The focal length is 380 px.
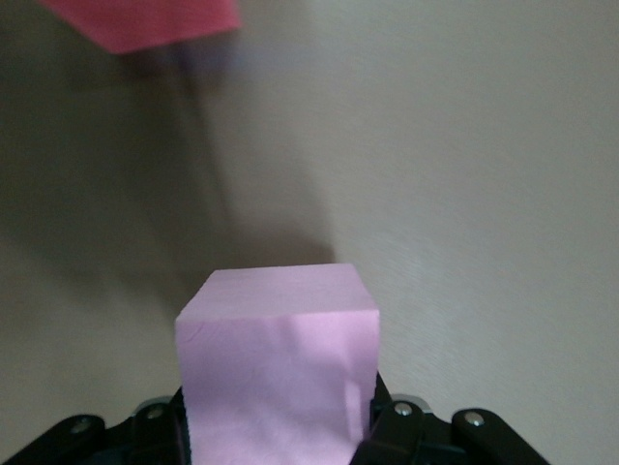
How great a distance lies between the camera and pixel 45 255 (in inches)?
6.91

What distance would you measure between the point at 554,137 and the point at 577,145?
0.013 m

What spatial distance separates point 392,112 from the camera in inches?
7.03

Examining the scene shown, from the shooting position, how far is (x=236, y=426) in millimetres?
112

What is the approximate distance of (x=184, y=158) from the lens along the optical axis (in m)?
0.174

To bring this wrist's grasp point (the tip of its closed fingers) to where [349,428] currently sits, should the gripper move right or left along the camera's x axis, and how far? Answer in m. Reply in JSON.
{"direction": "right", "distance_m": 0.023}

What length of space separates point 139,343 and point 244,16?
16.3 centimetres

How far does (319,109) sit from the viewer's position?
176mm

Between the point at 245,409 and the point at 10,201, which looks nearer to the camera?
the point at 245,409

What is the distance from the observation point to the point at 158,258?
0.588 feet

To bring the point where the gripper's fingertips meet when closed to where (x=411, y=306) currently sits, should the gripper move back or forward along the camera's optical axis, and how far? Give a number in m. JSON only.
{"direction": "forward", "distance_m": 0.028}

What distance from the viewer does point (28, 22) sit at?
0.532 ft

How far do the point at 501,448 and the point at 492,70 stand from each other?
0.163 meters

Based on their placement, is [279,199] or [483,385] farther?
[483,385]

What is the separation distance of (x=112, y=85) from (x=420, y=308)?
0.182 meters

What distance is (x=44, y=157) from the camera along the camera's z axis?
16.9cm

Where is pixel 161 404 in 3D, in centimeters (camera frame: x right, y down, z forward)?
(-4.7, 5.3, 11.5)

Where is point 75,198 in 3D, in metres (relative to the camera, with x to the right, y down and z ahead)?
(-0.110, -0.017, 0.173)

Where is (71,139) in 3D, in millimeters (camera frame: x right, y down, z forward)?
(-110, -43, 169)

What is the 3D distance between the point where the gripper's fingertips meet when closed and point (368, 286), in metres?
0.058

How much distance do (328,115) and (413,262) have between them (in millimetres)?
83

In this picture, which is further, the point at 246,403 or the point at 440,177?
the point at 440,177

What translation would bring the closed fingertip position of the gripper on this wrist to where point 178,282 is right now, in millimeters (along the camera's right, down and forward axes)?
(-54, -36, 18)

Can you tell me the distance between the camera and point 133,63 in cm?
16.8

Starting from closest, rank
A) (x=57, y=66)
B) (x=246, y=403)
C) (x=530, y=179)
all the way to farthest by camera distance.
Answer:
1. (x=246, y=403)
2. (x=57, y=66)
3. (x=530, y=179)

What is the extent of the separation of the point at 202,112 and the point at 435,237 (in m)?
0.128

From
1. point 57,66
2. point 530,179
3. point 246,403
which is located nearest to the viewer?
point 246,403
